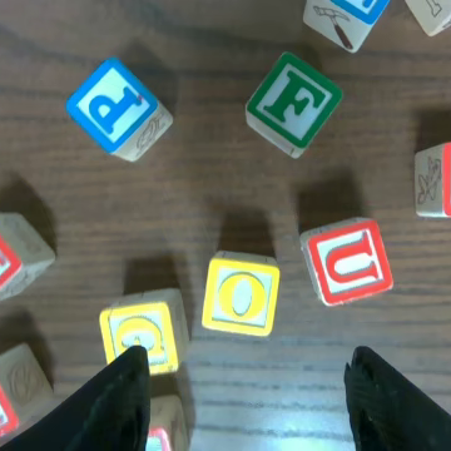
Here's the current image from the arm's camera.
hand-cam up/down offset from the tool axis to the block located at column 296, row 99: 1.8 inches up
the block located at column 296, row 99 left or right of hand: right
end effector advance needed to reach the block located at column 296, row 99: 3.9 inches
